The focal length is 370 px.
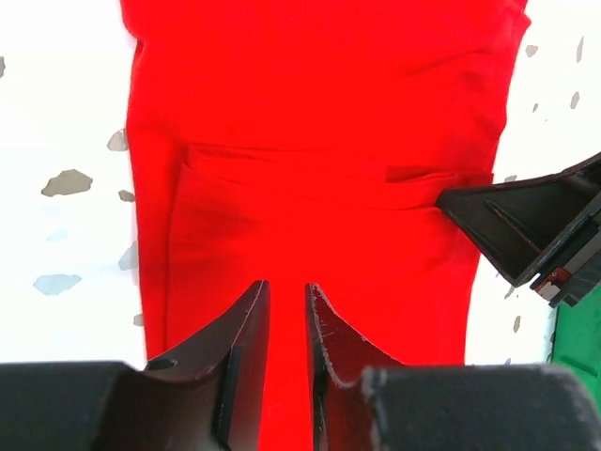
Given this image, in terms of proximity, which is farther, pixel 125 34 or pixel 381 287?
pixel 381 287

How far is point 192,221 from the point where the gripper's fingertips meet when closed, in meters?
0.064

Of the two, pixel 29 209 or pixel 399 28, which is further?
pixel 399 28

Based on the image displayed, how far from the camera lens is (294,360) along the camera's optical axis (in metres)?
0.232

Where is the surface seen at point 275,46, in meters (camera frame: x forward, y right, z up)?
(0.181, -0.015, 0.090)

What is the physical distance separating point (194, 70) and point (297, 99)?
2.12 inches

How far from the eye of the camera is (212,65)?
0.168 m

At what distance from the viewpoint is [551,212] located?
199 millimetres

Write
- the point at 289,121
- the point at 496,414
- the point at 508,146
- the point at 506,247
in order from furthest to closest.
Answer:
the point at 508,146 → the point at 506,247 → the point at 289,121 → the point at 496,414

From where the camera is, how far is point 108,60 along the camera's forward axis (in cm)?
15.4

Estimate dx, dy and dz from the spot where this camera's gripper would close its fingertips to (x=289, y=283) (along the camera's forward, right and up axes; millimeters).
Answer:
(70, -2, -8)

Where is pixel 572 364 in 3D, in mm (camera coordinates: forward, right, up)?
(414, 304, -155)

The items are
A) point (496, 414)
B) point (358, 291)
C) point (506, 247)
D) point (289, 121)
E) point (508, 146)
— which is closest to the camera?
point (496, 414)

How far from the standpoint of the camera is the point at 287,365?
0.231 m

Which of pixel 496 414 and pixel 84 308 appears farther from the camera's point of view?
pixel 84 308

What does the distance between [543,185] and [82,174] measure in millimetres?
233

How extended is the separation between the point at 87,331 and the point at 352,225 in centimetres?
15.4

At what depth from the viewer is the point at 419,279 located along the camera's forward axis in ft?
0.892

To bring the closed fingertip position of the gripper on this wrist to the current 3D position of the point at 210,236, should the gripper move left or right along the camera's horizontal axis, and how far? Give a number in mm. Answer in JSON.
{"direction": "left", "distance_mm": 40}

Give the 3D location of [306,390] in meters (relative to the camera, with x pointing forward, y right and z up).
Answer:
(0.243, 0.000, -0.108)

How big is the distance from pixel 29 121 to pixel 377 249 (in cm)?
19.6

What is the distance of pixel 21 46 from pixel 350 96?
0.152m

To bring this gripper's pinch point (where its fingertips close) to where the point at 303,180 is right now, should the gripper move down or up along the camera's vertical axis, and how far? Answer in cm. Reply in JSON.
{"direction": "up", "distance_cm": 5.1}

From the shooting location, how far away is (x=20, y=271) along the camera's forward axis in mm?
154

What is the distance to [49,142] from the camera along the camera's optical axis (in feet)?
0.490

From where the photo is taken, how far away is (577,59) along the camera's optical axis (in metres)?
0.335

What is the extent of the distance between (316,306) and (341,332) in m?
0.020
